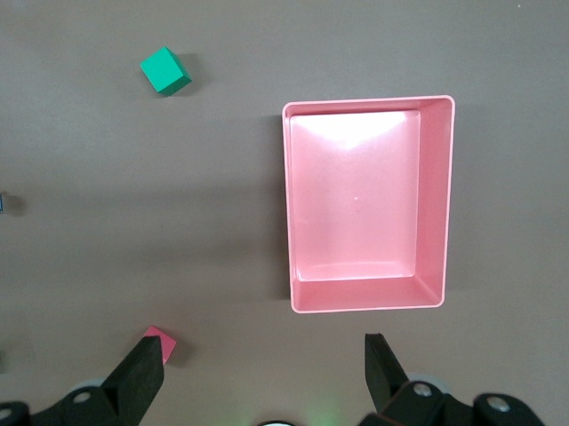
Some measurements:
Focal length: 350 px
point (496,174) camera distance = 0.59 meters
point (299,374) → point (381,246) length = 0.31 meters
point (116,294) observed depth = 0.65 meters
camera-to-point (380,268) distance = 0.63 meters
Euclidean distance point (414,49) to point (116,294) = 0.68 meters
distance from point (380,268) to point (496,174) = 0.26 meters
measured depth of point (414,49) = 0.55 meters
